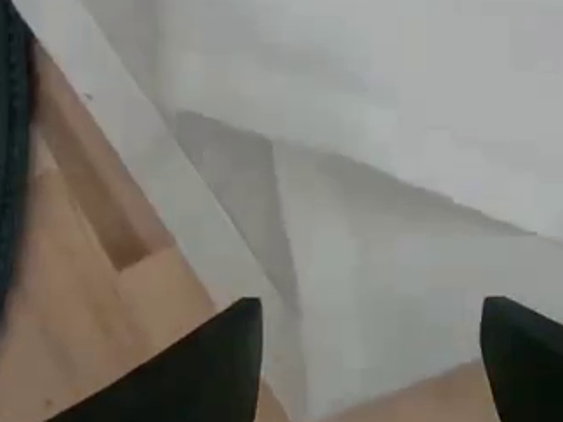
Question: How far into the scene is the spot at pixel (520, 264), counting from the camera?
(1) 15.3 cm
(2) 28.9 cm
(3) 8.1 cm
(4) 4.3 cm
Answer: 1

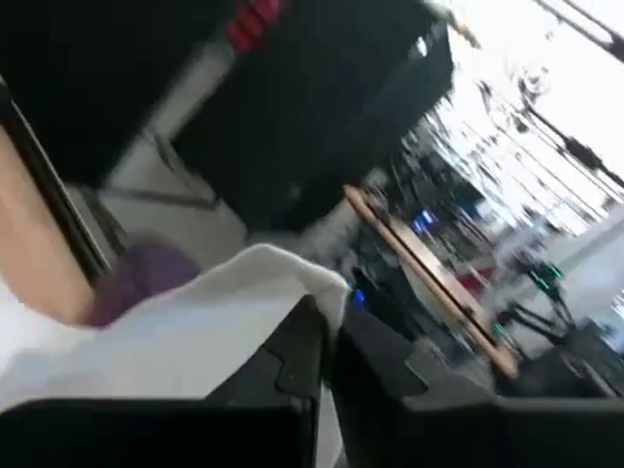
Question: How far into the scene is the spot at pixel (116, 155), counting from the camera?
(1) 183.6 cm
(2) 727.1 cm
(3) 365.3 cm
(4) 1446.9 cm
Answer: 1

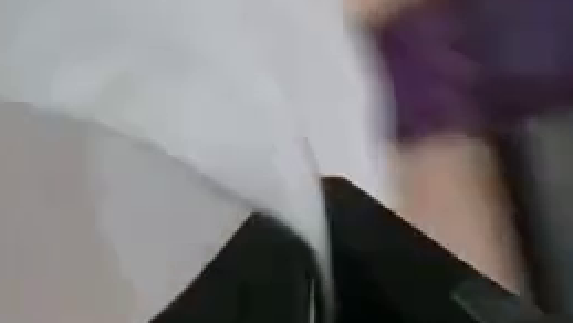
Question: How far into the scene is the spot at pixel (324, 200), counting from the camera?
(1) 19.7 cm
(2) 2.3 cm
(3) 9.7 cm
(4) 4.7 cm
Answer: 3

